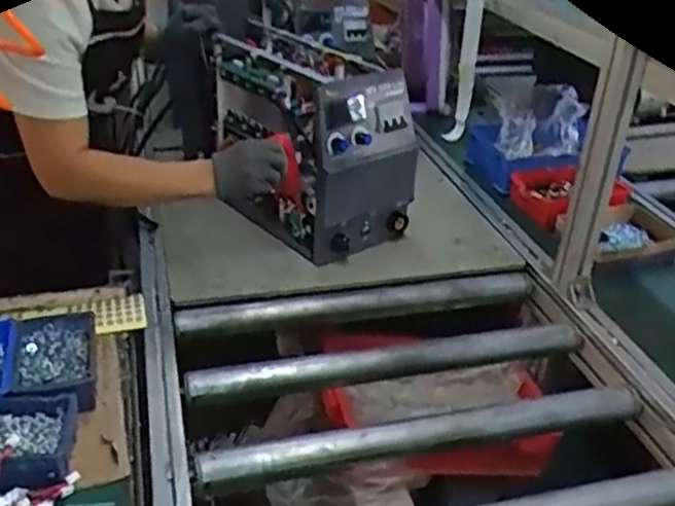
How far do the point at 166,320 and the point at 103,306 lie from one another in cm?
10.2

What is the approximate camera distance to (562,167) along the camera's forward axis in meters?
1.505

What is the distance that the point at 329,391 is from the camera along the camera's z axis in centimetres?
112.0

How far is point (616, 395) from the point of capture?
0.999 metres

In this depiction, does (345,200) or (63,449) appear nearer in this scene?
(63,449)

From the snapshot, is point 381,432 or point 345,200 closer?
point 381,432

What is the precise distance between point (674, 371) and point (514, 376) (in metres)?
0.321

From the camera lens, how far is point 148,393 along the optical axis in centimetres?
95.9

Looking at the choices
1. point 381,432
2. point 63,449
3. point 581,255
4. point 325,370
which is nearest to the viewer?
point 63,449

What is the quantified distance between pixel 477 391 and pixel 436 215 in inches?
16.12

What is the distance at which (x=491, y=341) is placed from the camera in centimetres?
112.4

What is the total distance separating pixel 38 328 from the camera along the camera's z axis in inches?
38.37

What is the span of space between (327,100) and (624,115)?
44.4 cm

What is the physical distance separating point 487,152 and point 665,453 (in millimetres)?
832

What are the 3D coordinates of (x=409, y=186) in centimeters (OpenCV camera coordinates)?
(13.1, -12.2, 132.1)

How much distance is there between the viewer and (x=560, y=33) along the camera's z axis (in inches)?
48.73

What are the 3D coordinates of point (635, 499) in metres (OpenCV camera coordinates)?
(0.346, 0.287, 0.837)

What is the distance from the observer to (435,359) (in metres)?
1.105

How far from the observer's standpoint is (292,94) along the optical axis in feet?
4.122

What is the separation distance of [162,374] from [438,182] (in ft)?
2.670

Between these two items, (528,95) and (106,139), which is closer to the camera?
(106,139)

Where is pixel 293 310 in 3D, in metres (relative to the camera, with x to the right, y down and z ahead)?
(-0.071, 0.093, 1.171)

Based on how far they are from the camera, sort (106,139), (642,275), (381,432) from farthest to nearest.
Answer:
(106,139)
(642,275)
(381,432)
